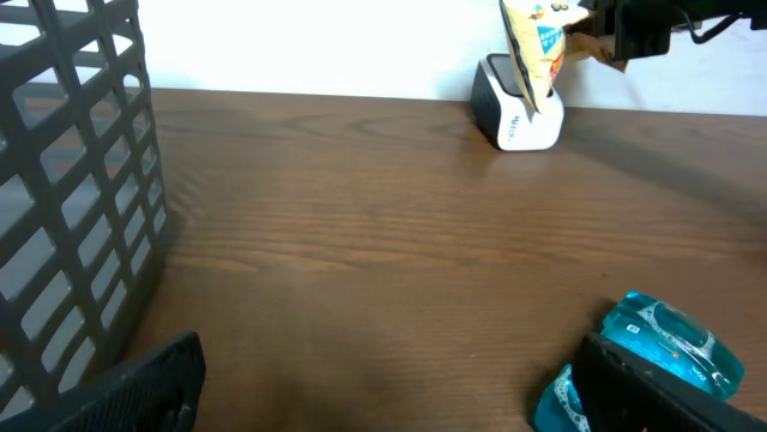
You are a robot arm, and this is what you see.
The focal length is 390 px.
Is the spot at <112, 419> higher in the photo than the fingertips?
No.
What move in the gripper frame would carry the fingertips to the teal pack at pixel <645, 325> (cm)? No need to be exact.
Right by 14 cm; down by 7 cm; forward by 9 cm.
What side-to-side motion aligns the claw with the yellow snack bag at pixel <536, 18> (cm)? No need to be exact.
Right by 15 cm.
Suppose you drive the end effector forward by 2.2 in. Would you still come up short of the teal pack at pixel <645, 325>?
Yes.
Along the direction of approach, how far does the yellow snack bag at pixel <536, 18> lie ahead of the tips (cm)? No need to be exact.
About 35 cm.
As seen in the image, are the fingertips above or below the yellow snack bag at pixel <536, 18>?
Below.
